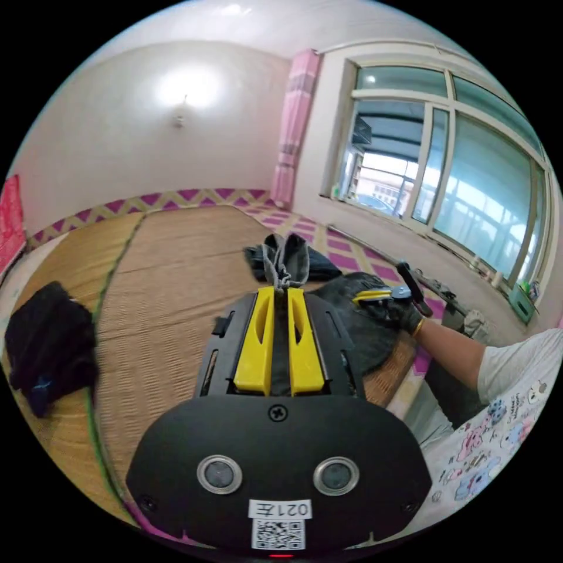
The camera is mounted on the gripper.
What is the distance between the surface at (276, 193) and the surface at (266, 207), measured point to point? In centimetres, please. 24.8 cm
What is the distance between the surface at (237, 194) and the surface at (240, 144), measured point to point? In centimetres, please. 72.9 cm
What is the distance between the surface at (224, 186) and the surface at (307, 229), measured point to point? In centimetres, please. 136.8 cm
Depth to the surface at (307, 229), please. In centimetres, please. 161.3 cm
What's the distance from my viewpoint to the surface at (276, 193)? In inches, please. 84.2 in
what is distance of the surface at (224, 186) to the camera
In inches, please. 76.7 in
